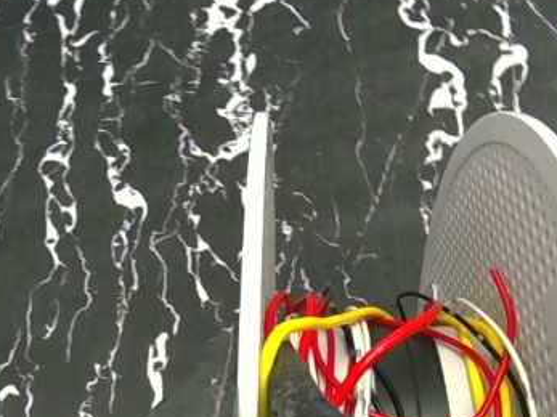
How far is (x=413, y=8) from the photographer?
0.476 metres

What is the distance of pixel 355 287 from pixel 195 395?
303mm

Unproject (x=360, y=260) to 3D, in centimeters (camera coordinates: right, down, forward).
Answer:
(4.8, 3.1, 40.8)

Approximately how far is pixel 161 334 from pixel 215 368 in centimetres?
31.7

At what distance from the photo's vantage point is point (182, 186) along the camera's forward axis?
46.9cm

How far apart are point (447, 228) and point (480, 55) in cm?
25.5

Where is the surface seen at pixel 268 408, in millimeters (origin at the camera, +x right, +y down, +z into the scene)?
(-1, 31, 106)

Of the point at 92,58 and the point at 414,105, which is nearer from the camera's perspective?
the point at 414,105

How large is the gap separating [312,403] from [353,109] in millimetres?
368

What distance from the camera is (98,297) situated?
0.451m

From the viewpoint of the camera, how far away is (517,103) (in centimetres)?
42.3

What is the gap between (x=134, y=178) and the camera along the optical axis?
1.589 ft

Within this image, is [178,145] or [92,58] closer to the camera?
[178,145]

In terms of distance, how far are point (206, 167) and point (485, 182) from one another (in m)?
0.299

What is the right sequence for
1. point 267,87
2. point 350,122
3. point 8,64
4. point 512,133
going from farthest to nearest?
point 8,64 → point 267,87 → point 350,122 → point 512,133

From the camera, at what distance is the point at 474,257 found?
0.650ft

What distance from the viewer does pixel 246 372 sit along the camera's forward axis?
10.8cm

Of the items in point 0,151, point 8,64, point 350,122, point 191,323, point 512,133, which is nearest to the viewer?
point 512,133

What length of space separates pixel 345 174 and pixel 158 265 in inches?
5.26

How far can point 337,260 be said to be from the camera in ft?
1.353

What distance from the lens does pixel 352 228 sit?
0.419m

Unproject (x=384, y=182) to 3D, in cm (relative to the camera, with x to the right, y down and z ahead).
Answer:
(6.4, -1.5, 42.6)

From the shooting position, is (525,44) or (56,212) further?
(56,212)
